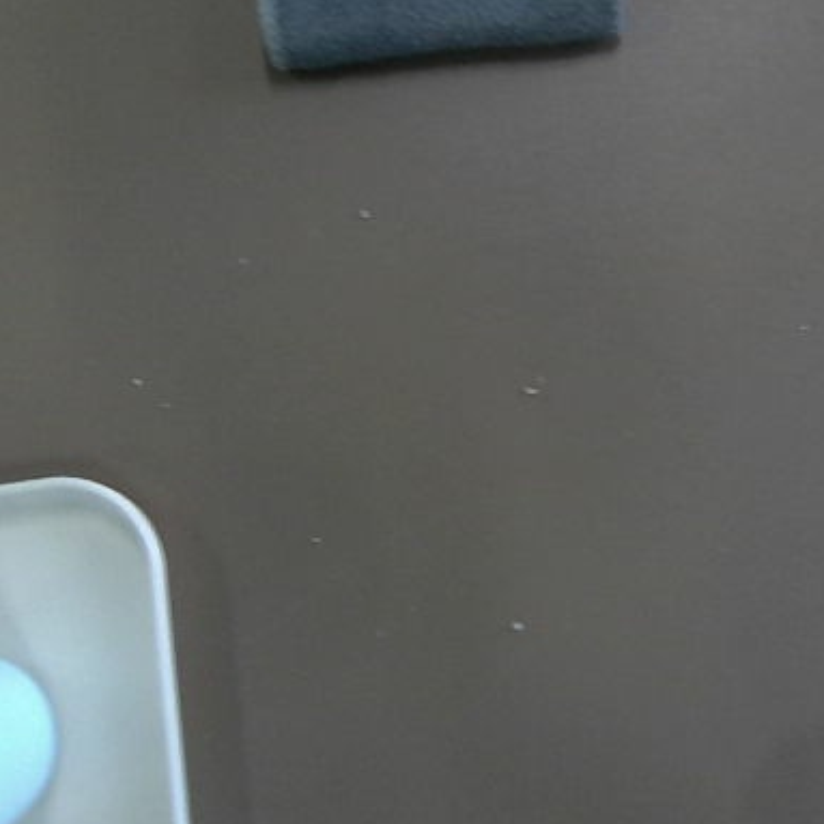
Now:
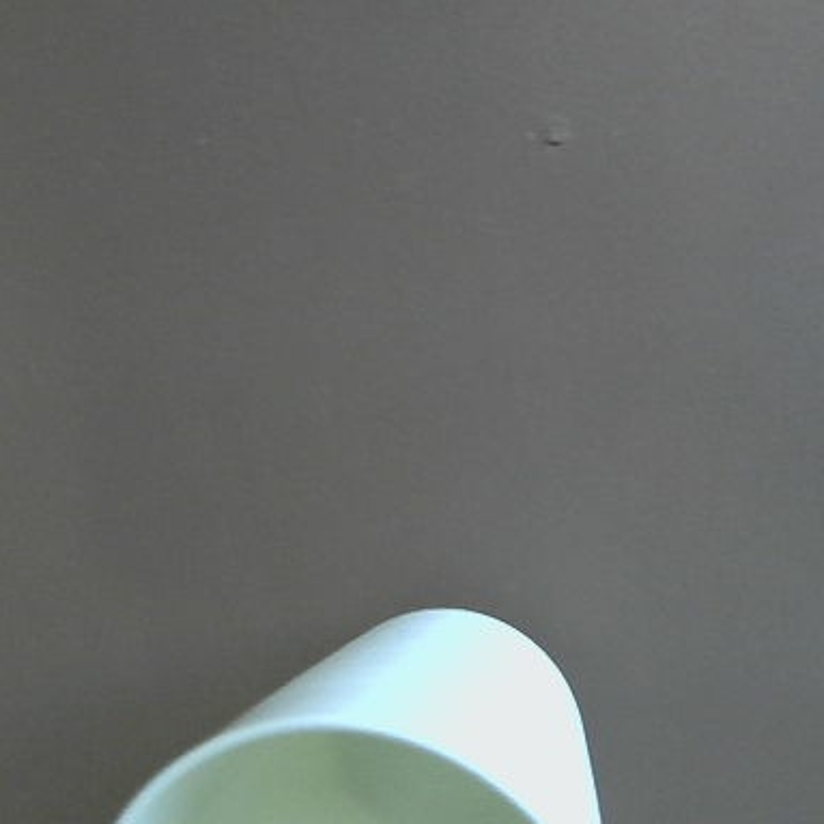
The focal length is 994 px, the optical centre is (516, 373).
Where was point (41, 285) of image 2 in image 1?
[617, 651]
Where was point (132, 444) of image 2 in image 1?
[685, 762]
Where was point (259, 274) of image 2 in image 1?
[766, 639]
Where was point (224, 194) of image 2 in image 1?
[739, 584]
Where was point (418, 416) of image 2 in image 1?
out of view
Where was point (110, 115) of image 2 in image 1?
[658, 532]
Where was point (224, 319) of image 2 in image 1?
[744, 672]
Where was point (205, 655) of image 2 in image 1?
out of view
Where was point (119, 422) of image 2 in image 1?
[675, 747]
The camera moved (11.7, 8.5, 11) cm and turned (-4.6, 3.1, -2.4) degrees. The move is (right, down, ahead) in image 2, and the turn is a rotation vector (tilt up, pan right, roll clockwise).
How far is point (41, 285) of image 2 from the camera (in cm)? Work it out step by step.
Same point in image 1: (617, 651)
Lens distortion: small
Without the rotation = (617, 651) rotated by (4.6, -3.1, 2.4) degrees = (552, 569)
Disparity in x = 552 - 41 = 511 px
Pixels from centre = 552 - 516 = 36 px
Depth = (focal length × move right - pixels from centre × move ahead) / disparity = (994 × 11.7 - 36 × 11) / 511 = (11629.8 - 396) / 511 = 11233.8 / 511 = 22.0 cm
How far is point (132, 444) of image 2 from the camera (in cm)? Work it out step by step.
Same point in image 1: (685, 762)
Lens distortion: small
Without the rotation = (685, 762) rotated by (4.6, -3.1, 2.4) degrees = (612, 676)
Disparity in x = 612 - 132 = 480 px
Pixels from centre = 612 - 516 = 96 px
Depth = (focal length × move right - pixels from centre × move ahead) / disparity = (994 × 11.7 - 96 × 11) / 480 = (11629.8 - 1056) / 480 = 10573.8 / 480 = 22.0 cm
